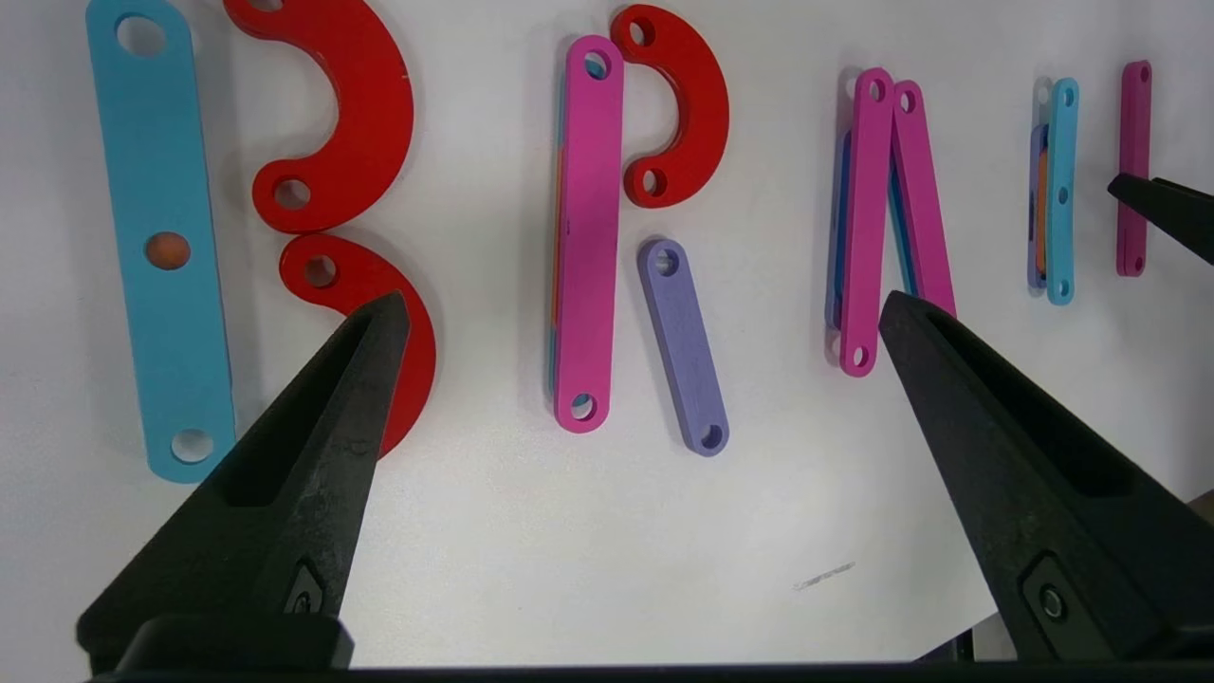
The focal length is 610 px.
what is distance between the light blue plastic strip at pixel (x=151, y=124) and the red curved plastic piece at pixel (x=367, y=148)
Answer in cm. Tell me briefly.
approx 5.0 centimetres
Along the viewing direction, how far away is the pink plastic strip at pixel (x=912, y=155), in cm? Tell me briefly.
Close to 27.0 centimetres.
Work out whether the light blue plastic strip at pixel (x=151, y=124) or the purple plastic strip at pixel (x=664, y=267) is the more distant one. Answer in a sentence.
The purple plastic strip is further.
